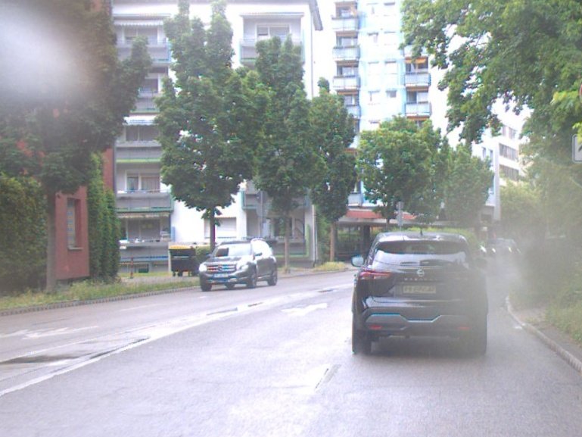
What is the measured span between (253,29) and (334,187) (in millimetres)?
11707

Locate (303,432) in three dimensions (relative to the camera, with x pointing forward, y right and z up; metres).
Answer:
(10.24, 0.10, -1.70)

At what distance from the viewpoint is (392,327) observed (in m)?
15.3

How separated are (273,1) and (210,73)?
2441cm

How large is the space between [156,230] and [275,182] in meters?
16.2

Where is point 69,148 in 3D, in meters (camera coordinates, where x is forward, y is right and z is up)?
(35.05, -6.05, 1.86)

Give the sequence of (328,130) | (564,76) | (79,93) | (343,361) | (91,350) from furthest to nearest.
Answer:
(328,130)
(79,93)
(564,76)
(91,350)
(343,361)

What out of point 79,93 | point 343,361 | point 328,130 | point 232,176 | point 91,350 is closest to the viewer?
point 343,361

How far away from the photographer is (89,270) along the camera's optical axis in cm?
4573

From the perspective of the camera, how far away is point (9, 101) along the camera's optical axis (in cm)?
3453

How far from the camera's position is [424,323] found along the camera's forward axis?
15367 millimetres

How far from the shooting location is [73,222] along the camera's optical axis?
44566 mm

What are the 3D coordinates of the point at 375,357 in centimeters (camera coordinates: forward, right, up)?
(1545, 106, -168)

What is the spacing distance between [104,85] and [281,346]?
1755cm

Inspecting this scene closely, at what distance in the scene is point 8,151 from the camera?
3448cm

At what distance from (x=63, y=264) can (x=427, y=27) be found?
1826cm

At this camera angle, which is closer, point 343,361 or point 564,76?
point 343,361

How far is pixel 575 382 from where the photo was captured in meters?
13.7

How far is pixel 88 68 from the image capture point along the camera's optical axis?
3478cm

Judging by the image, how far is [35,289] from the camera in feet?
133

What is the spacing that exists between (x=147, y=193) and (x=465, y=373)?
61779 mm

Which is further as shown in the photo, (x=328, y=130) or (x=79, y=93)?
(x=328, y=130)
